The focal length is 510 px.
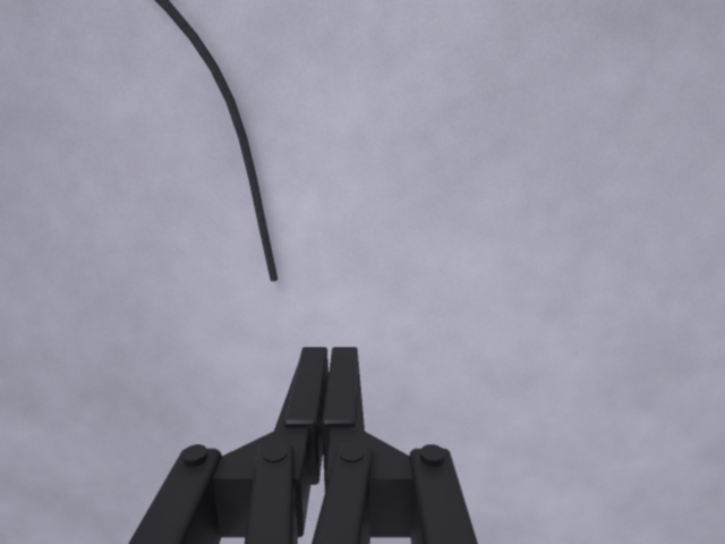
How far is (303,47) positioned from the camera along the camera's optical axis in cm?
16.8

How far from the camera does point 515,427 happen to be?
0.244 m

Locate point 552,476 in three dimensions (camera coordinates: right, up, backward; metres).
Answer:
(0.096, -0.104, -0.258)

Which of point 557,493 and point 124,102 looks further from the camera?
point 557,493

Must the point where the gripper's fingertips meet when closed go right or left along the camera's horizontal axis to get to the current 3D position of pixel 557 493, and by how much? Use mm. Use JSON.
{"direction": "right", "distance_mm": 110}

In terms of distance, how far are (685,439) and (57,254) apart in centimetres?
29.5

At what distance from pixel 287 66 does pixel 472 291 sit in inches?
4.40

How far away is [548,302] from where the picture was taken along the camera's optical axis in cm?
21.1

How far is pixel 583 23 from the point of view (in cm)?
16.3

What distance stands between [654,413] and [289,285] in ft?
0.590

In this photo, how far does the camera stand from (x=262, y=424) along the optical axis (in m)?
0.245

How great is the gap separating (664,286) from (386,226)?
0.116m

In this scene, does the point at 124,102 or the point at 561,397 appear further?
the point at 561,397

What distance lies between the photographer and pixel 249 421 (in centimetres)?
24.4

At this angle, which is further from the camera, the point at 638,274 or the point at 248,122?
the point at 638,274

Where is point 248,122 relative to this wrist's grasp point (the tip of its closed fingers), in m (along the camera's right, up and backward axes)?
(-0.031, 0.081, -0.039)

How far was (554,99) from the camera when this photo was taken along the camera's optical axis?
17.4cm

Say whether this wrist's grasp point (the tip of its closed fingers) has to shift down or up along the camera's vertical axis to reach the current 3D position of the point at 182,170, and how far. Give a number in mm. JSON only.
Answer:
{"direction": "up", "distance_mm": 65}

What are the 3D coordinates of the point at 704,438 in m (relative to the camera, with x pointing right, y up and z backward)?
(0.164, -0.080, -0.245)

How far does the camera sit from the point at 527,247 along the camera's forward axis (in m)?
0.200

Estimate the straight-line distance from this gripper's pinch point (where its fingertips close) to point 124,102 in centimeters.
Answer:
12.0

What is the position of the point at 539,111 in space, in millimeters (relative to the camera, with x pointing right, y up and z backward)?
(61, 56, -176)

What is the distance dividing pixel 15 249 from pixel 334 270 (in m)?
0.128

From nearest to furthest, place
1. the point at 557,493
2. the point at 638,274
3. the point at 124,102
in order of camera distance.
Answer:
1. the point at 124,102
2. the point at 638,274
3. the point at 557,493

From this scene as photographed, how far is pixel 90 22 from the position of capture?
6.51 inches

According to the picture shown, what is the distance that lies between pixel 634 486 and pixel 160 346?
0.803 ft

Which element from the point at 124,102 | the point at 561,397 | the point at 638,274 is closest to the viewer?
the point at 124,102
